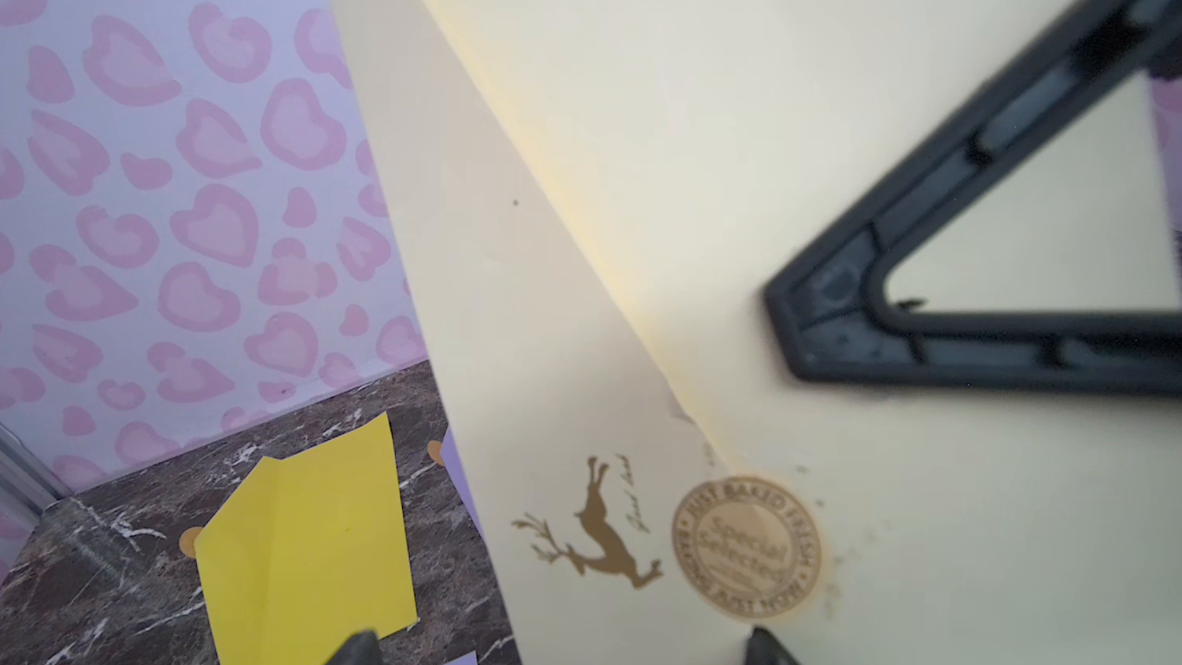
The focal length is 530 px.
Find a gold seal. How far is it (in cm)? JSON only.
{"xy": [753, 553], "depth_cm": 8.4}
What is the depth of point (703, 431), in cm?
8.7
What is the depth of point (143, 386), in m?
0.546
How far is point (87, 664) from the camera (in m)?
0.393
